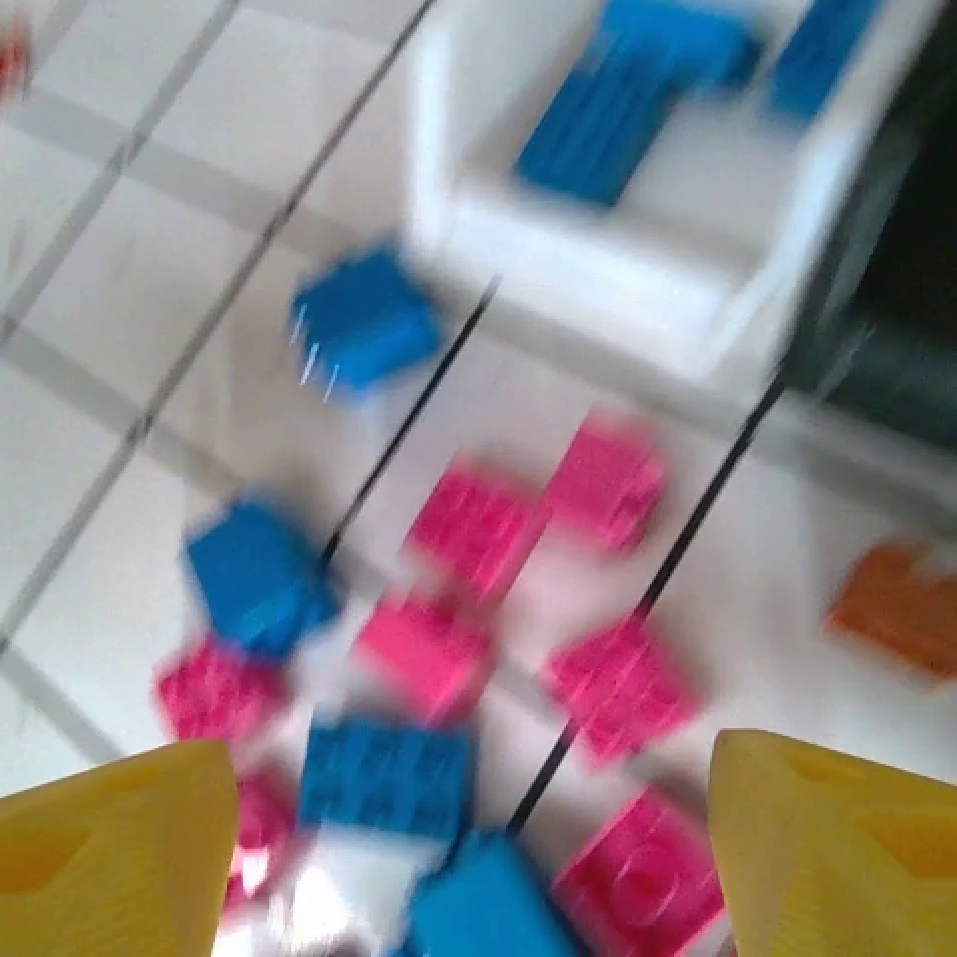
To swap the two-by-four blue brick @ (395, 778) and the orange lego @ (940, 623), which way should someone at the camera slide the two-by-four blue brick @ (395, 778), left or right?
right

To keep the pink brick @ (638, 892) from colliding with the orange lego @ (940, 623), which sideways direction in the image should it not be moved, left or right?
right

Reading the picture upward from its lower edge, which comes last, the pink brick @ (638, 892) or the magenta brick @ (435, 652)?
the magenta brick

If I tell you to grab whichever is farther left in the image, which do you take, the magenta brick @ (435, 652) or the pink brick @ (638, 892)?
the magenta brick

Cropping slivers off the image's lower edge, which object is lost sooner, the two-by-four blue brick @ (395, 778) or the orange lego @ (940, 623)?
the two-by-four blue brick

